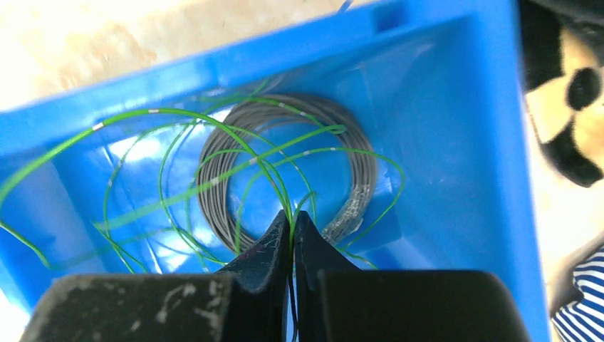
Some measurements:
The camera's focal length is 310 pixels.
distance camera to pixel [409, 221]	210 mm
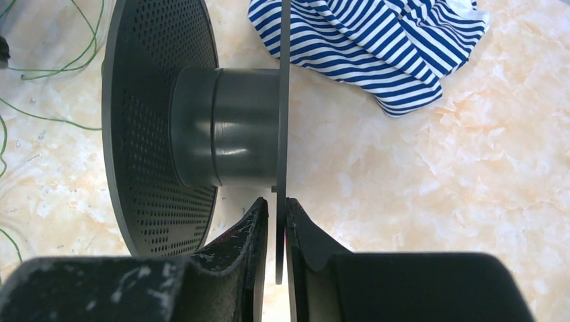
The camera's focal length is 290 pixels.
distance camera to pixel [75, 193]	296 mm
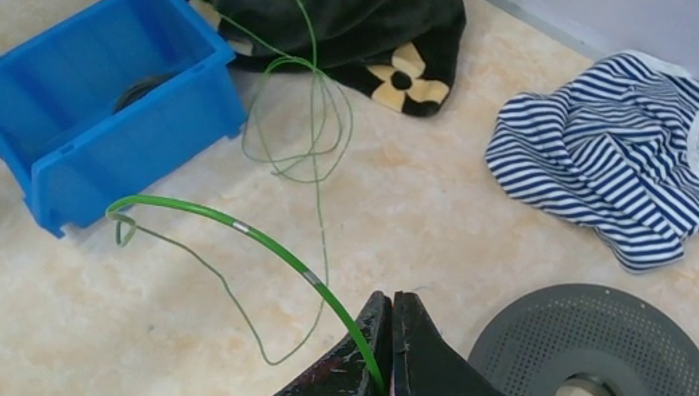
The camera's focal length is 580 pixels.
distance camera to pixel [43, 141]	678 mm
